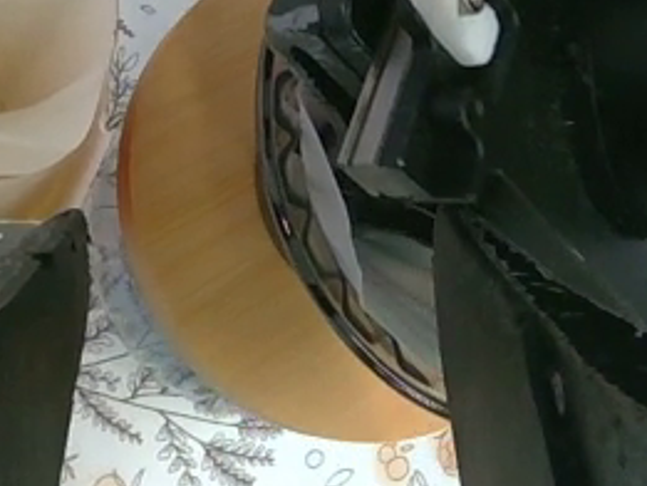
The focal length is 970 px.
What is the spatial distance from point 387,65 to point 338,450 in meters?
0.23

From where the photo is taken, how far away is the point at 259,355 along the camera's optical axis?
218 millimetres

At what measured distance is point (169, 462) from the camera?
31.5cm

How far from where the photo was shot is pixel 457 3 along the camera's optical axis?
0.390 feet

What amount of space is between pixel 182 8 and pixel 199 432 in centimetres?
14.4

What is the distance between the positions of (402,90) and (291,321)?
0.335ft

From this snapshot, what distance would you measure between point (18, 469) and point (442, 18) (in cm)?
7.3

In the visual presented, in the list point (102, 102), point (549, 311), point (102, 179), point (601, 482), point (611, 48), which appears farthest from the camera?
point (102, 179)

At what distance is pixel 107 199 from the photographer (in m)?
0.31

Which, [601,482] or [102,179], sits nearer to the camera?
[601,482]

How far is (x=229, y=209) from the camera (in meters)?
0.22

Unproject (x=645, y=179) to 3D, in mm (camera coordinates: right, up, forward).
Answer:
(46, 9, 140)

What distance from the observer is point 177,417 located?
31.8cm

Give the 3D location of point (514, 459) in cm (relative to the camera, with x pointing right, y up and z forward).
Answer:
(2.0, -2.2, 10.5)

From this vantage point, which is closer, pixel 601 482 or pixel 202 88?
pixel 601 482

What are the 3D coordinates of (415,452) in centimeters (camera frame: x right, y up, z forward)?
(3.2, -7.2, 35.6)

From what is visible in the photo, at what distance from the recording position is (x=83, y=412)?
304 mm

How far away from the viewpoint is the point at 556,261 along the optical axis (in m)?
0.14

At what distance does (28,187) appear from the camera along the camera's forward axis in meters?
0.18

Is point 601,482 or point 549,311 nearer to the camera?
point 601,482

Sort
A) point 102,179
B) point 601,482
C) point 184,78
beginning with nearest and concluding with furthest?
point 601,482, point 184,78, point 102,179

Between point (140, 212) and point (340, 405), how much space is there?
0.06 m
